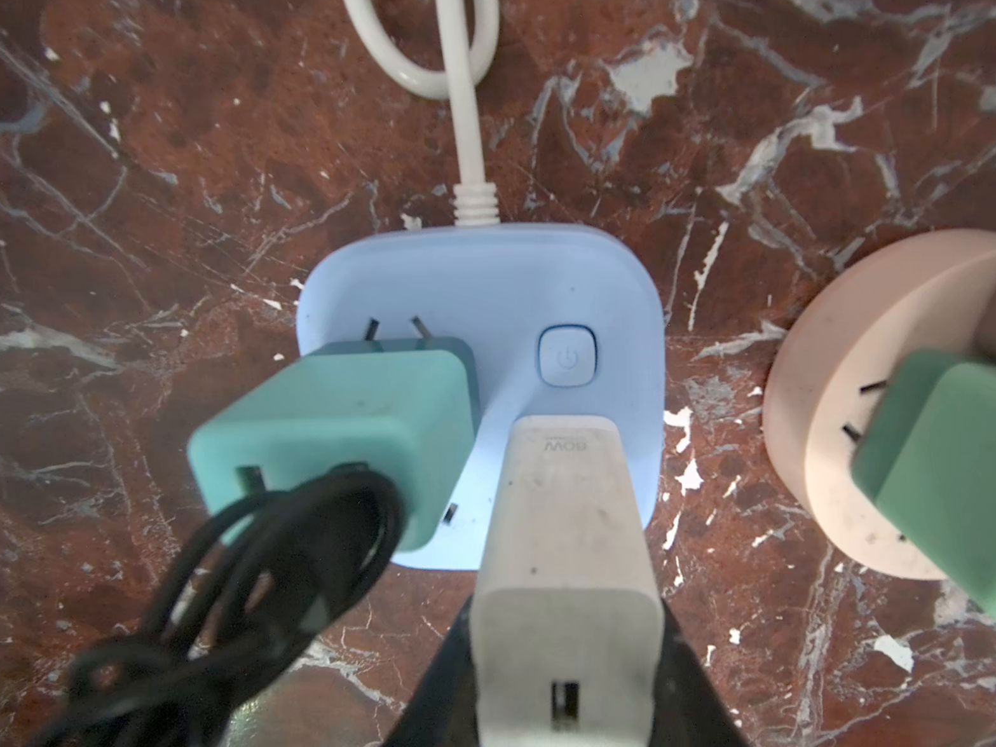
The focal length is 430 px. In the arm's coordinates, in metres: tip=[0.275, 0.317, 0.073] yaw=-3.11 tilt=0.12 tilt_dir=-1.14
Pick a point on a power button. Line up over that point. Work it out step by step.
Power button: at (567, 364)
Where the gripper would land: (553, 614)
Error right in the image ≈ 0.002 m
Error up in the image ≈ 0.041 m
Image right, in the arm's axes = (cos(yaw), sin(yaw)) = (cos(-3.11), sin(-3.11)) = (-1.000, -0.032)
Image up, in the arm's axes = (-sin(yaw), cos(yaw)) = (0.032, -1.000)
Move = error right × image right + error up × image up = 0.002 × (-1.000, -0.032) + 0.041 × (0.032, -1.000) = (-0.001, -0.041) m
Target = tip + move = (0.275, 0.317) + (-0.001, -0.041) = (0.274, 0.276) m
Distance to move = √((-0.001)² + (-0.041)²) = 0.041 m
Lined up before the move (within 0.02 m)? 0.041 ≥ 0.02, so no
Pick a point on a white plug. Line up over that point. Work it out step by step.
White plug: at (569, 545)
Where the gripper would land: (553, 614)
Error right in the image ≈ 0.004 m
Error up in the image ≈ 0.028 m
Image right, in the arm's axes = (cos(yaw), sin(yaw)) = (cos(-3.11), sin(-3.11)) = (-1.000, -0.032)
Image up, in the arm's axes = (-sin(yaw), cos(yaw)) = (0.032, -1.000)
Move = error right × image right + error up × image up = 0.004 × (-1.000, -0.032) + 0.028 × (0.032, -1.000) = (-0.003, -0.028) m
Target = tip + move = (0.275, 0.317) + (-0.003, -0.028) = (0.272, 0.289) m
Distance to move = √((-0.003)² + (-0.028)²) = 0.028 m
Lined up before the move (within 0.02 m)? 0.028 ≥ 0.02, so no
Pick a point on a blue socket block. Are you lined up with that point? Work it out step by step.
Blue socket block: at (492, 294)
Where the gripper would land: (553, 614)
Error right in the image ≈ -0.016 m
Error up in the image ≈ 0.059 m
Image right, in the arm's axes = (cos(yaw), sin(yaw)) = (cos(-3.11), sin(-3.11)) = (-1.000, -0.032)
Image up, in the arm's axes = (-sin(yaw), cos(yaw)) = (0.032, -1.000)
Move = error right × image right + error up × image up = -0.016 × (-1.000, -0.032) + 0.059 × (0.032, -1.000) = (0.018, -0.058) m
Target = tip + move = (0.275, 0.317) + (0.018, -0.058) = (0.293, 0.259) m
Distance to move = √(0.018² + (-0.058)²) = 0.061 m
Lined up (within 0.02 m)? 0.061 ≥ 0.02, so no
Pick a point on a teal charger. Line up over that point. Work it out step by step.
Teal charger: at (341, 433)
Where the gripper would land: (553, 614)
Error right in the image ≈ -0.034 m
Error up in the image ≈ 0.046 m
Image right, in the arm's axes = (cos(yaw), sin(yaw)) = (cos(-3.11), sin(-3.11)) = (-1.000, -0.032)
Image up, in the arm's axes = (-sin(yaw), cos(yaw)) = (0.032, -1.000)
Move = error right × image right + error up × image up = -0.034 × (-1.000, -0.032) + 0.046 × (0.032, -1.000) = (0.035, -0.045) m
Target = tip + move = (0.275, 0.317) + (0.035, -0.045) = (0.310, 0.272) m
Distance to move = √(0.035² + (-0.045)²) = 0.057 m
Lined up before the move (within 0.02 m)? 0.057 ≥ 0.02, so no
